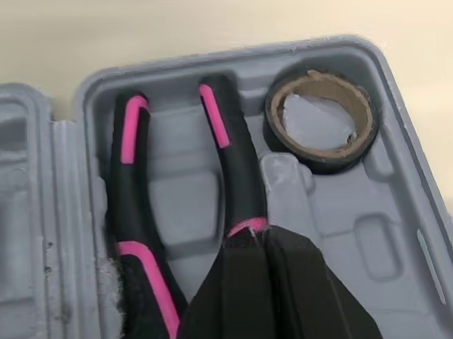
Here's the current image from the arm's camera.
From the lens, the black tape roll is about 16cm away.
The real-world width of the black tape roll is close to 4cm.
